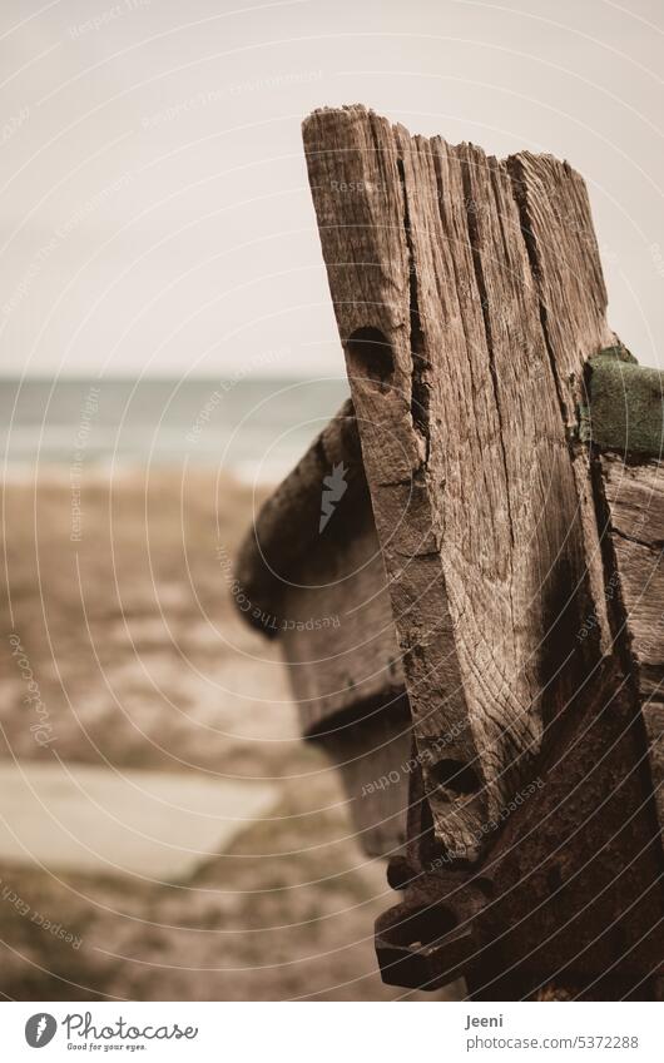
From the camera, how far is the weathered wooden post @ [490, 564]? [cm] 103.6cm.
